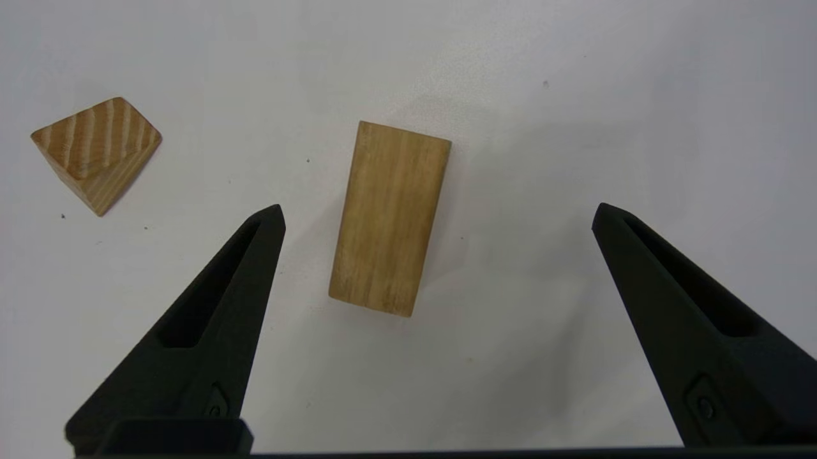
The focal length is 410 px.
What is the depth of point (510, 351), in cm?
16.4
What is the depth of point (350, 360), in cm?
17.3
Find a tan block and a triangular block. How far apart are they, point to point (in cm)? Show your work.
Tan block: at (389, 219), depth ≈ 13.0 cm
Triangular block: at (96, 162), depth ≈ 15.2 cm
Difference in the image plane ≈ 11.3 cm
Depth difference = 15.2 − 13.0 = 2.2 cm
Straight-line distance = √(difference in the image plane² + depth difference²) = √(11.3² + 2.2²) = 11.5 cm
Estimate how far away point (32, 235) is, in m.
0.18
